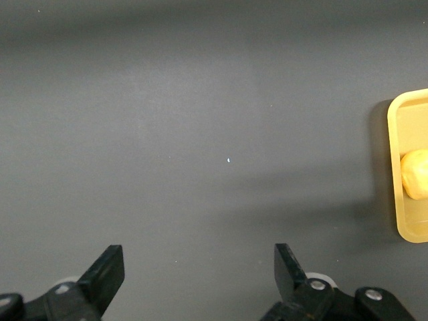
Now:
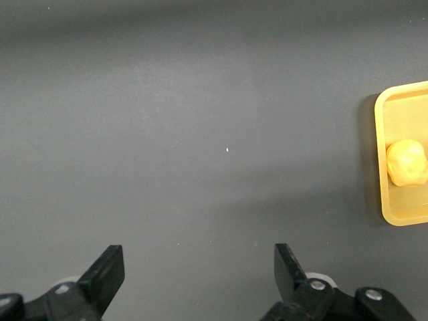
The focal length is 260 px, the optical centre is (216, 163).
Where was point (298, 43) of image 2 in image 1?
[304, 46]
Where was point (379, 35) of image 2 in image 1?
[391, 37]
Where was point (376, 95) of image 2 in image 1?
[388, 101]
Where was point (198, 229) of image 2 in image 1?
[197, 245]
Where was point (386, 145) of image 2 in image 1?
[401, 154]
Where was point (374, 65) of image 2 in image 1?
[385, 69]
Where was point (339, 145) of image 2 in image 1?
[349, 155]
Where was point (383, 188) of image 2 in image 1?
[398, 200]
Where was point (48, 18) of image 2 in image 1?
[38, 21]
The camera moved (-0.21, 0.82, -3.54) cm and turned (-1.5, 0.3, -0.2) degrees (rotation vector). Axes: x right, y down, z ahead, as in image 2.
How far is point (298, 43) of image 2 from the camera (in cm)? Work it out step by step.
In image 1: (304, 46)
Lens distortion: small
Without the rotation = (304, 46) rotated by (1.5, -0.3, 0.2) degrees = (304, 38)
Parallax in x = 304 − 298 = 6 px, too small to triangulate
Depth by eye ≈ 47.5 cm
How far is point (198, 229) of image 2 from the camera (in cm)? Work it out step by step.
In image 1: (197, 245)
Lens distortion: small
Without the rotation = (197, 245) rotated by (1.5, -0.3, 0.2) degrees = (196, 238)
Parallax in y = 238 − 229 = 9 px, too small to triangulate
Depth by eye ≈ 53.1 cm
